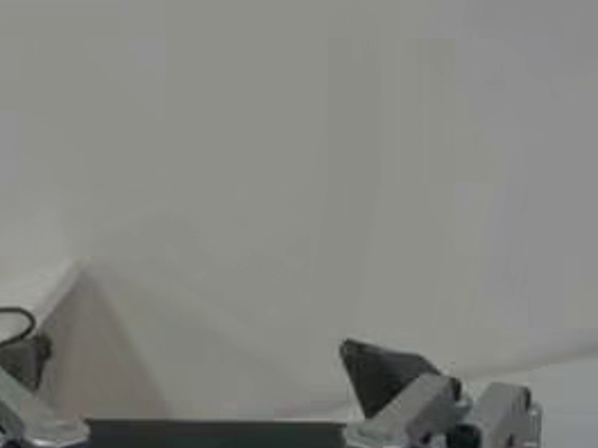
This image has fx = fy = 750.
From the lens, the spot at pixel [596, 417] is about 62.7 cm away.
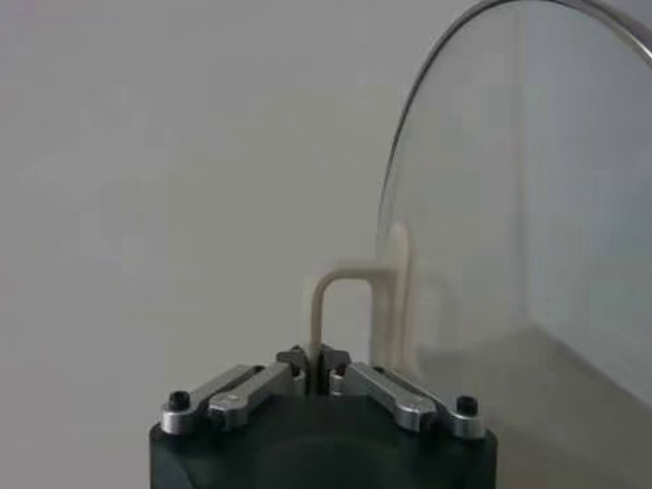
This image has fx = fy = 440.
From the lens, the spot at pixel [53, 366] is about 65.5 cm away.
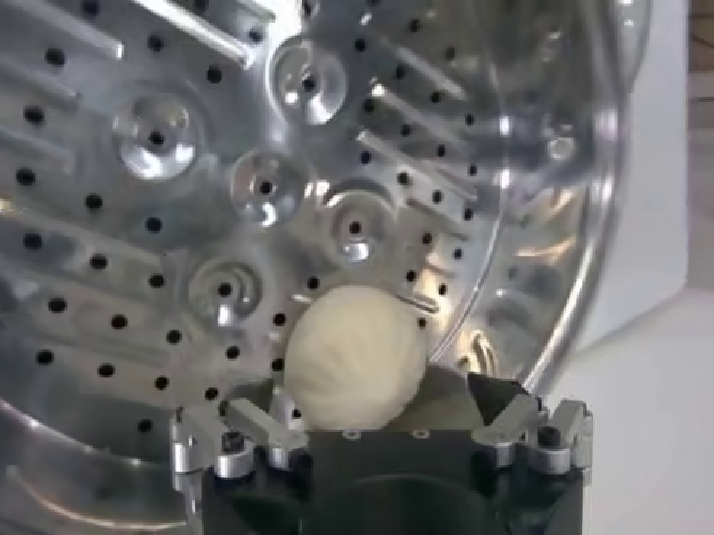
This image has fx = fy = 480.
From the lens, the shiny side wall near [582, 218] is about 24.0 cm away.
